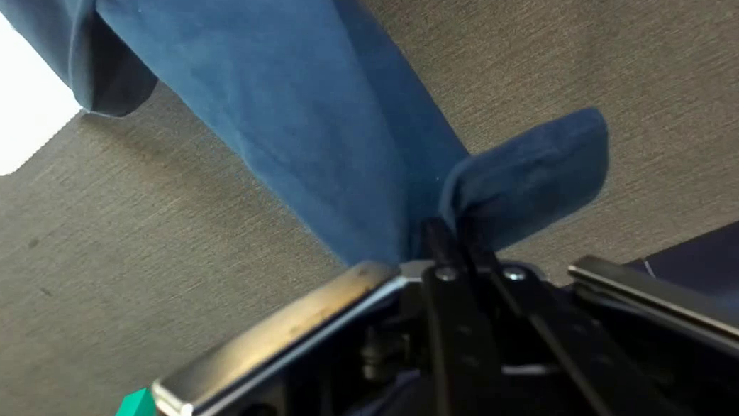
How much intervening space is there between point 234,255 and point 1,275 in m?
0.86

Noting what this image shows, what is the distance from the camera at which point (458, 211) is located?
16.2cm

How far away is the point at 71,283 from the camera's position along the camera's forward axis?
1779 mm

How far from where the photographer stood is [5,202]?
159.5 centimetres

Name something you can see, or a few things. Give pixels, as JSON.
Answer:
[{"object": "navy cloth", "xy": [264, 79]}]

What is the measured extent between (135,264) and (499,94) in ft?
4.13

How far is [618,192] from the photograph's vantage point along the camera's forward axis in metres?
1.47

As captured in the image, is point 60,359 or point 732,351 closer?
point 732,351

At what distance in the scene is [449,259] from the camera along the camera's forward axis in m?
0.14

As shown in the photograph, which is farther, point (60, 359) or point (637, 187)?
point (60, 359)

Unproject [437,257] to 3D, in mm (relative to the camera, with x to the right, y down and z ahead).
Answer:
(19, 13, 143)

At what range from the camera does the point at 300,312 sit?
112 millimetres

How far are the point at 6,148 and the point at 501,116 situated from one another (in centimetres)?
114.5

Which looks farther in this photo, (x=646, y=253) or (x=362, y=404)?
(x=646, y=253)

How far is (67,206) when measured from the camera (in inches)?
62.32

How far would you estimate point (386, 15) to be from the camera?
3.963 ft

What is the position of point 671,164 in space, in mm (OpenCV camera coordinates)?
(809, -117, 1399)

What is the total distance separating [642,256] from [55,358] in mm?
2166
